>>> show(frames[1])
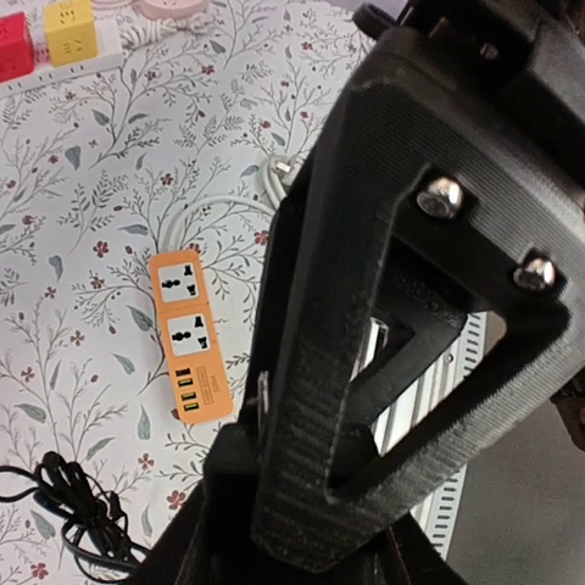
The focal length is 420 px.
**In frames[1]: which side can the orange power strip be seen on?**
left

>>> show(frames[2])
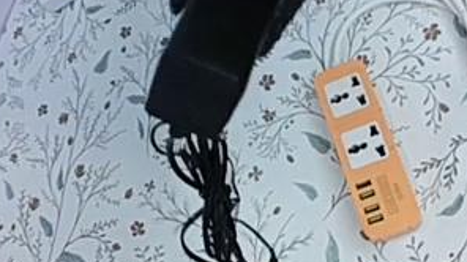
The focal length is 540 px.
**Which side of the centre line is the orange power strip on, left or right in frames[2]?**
right

